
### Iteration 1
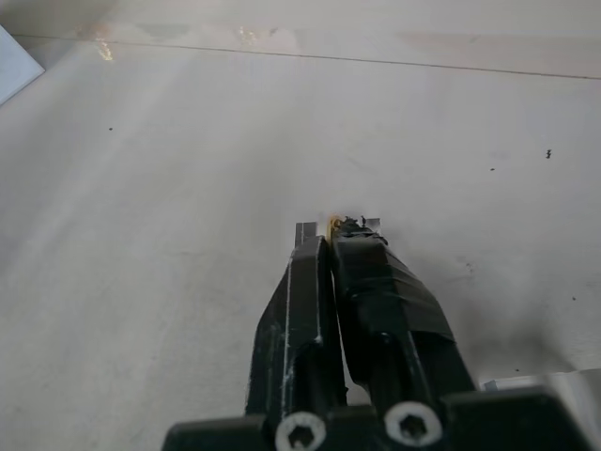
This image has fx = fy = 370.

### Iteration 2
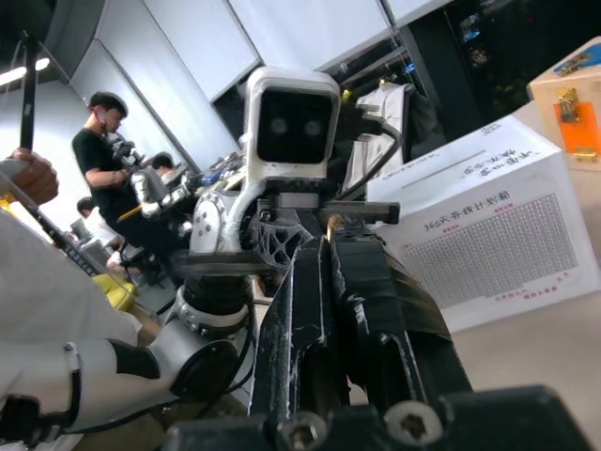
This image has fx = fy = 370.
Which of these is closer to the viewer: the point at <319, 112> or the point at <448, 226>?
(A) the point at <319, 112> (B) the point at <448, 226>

(A)

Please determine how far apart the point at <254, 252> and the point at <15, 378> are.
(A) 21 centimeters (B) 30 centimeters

(A)

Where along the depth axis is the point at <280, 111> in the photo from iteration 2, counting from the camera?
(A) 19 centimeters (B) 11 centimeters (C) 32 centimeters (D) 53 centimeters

(A)

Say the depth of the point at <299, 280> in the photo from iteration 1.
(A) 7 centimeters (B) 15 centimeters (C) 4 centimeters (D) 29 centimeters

(A)

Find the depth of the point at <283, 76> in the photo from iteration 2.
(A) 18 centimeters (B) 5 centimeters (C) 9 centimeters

(A)

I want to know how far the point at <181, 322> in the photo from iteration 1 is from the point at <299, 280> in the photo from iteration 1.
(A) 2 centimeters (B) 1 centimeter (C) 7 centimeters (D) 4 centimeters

(C)

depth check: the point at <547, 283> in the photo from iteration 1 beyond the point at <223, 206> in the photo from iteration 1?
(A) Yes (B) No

(B)

